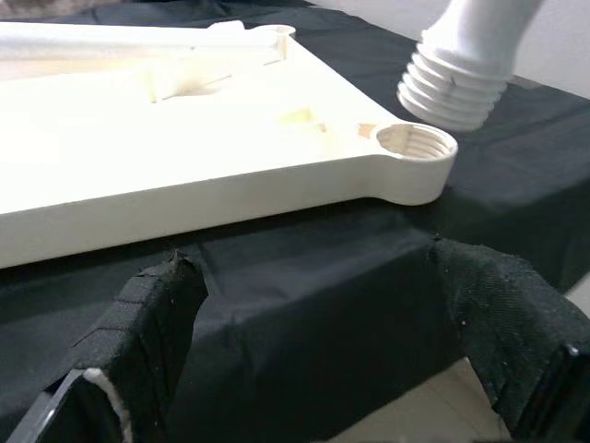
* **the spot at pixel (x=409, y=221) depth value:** 8.7 inches.
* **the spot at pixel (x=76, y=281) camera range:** 6.9 inches.
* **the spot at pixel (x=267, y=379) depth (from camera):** 7.0 inches.
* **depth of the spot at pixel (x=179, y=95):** 12.9 inches.
